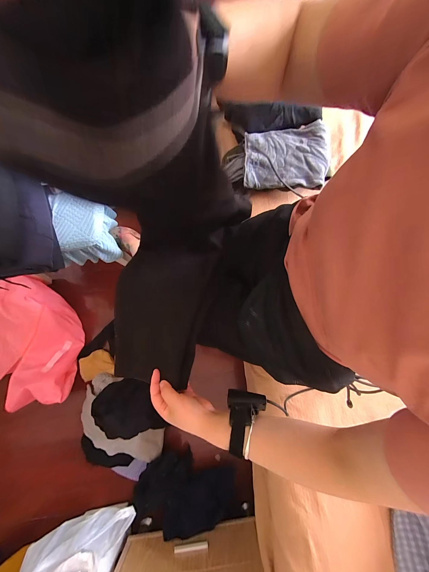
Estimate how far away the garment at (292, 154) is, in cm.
63.1
